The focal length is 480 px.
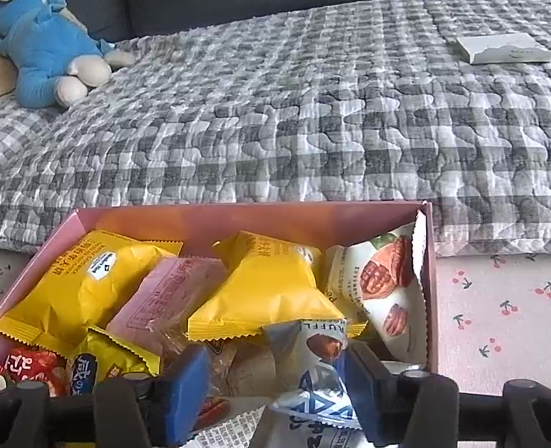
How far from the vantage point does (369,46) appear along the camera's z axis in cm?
47.6

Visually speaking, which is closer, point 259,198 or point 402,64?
point 259,198

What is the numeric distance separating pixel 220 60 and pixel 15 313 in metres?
0.414

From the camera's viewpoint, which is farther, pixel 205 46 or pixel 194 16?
pixel 194 16

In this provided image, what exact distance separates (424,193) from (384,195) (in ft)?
0.084

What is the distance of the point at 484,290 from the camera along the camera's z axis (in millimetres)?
271

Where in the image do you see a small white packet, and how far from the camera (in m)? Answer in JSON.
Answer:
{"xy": [505, 48], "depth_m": 0.337}

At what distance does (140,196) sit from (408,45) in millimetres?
299

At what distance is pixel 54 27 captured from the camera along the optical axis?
25.27 inches

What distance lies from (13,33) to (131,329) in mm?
668

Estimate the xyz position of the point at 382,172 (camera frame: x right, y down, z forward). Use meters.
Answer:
(0.069, -0.034, 0.310)

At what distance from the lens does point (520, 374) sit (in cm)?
21.8

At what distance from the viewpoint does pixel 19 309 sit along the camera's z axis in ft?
0.869

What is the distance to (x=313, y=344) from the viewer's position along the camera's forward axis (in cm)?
17.6

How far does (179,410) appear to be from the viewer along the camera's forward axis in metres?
0.095

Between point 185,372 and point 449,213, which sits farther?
point 449,213

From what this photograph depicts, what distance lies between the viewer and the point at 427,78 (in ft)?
1.164

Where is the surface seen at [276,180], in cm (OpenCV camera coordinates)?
(0.0, -3.0, 33.3)

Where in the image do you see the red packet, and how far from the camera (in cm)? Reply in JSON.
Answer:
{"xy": [30, 366], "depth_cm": 23.5}
